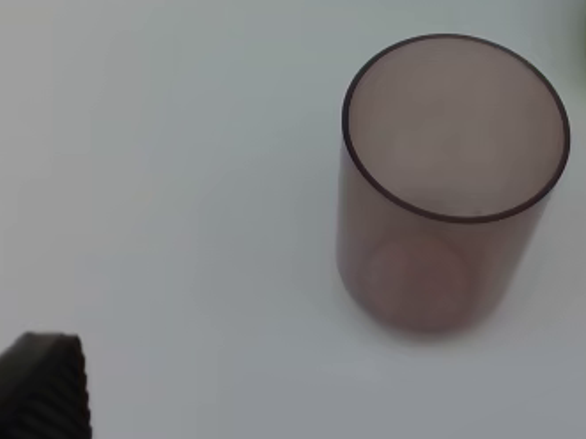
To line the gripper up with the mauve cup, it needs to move 1.1 in right.
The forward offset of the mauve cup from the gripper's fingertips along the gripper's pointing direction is 9.2 in.
